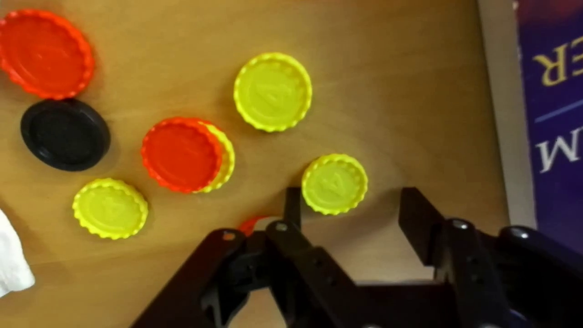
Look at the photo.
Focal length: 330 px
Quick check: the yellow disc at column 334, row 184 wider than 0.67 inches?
yes
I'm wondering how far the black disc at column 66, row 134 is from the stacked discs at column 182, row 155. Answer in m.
They're about 0.048 meters apart.
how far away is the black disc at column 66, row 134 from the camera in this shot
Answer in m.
It's roughly 0.137 meters from the lens.
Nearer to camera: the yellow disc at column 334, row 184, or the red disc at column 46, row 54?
the red disc
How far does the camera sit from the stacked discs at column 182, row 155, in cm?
Looks like 13.7 centimeters.
